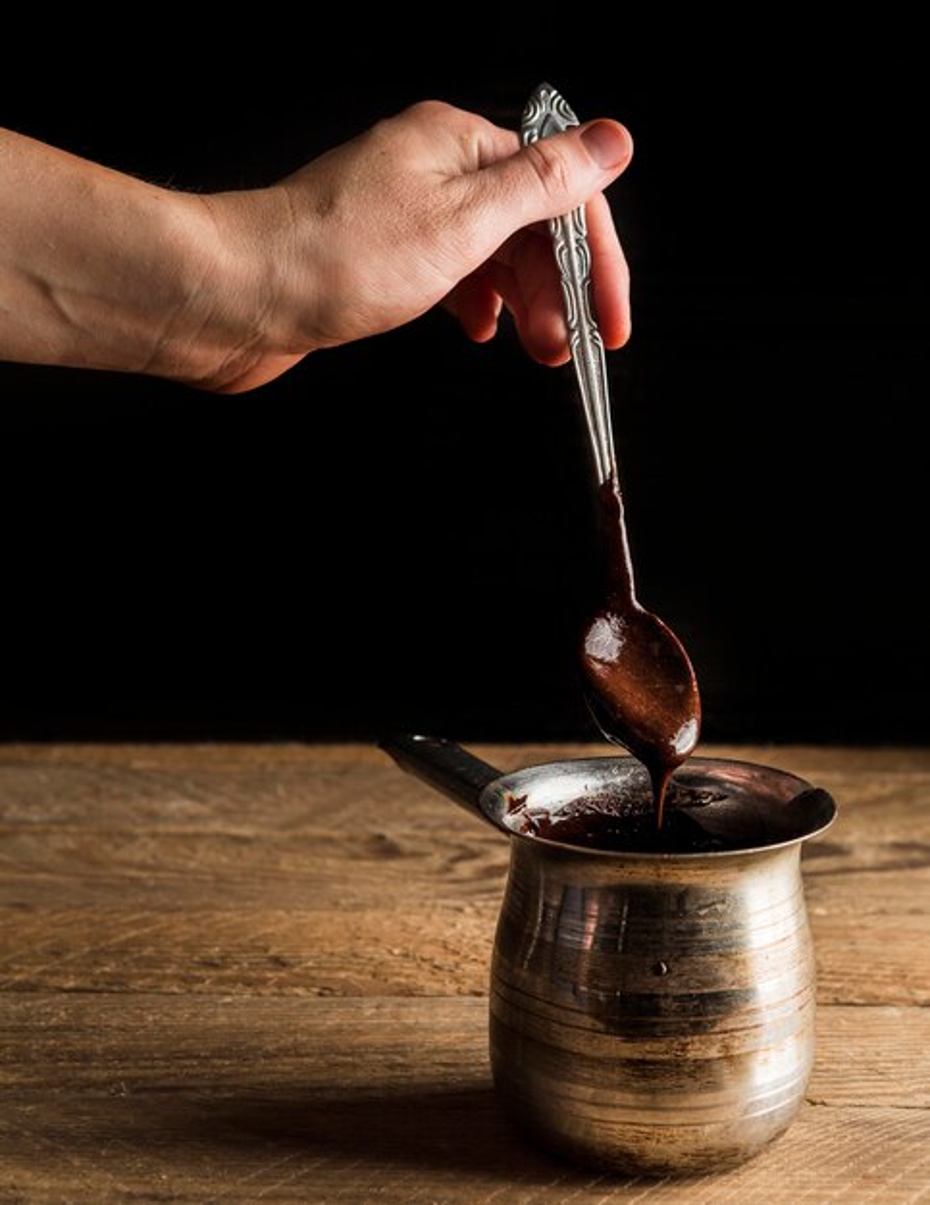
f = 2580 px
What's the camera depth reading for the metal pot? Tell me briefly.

The camera is 0.640 m from the metal pot.

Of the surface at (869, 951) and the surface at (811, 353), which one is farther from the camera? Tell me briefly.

The surface at (811, 353) sits farther back.

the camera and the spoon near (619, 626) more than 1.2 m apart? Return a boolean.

false

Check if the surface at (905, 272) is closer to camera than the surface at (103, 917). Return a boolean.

false

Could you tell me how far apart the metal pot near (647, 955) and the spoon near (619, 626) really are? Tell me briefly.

It comes to 0.120 m.

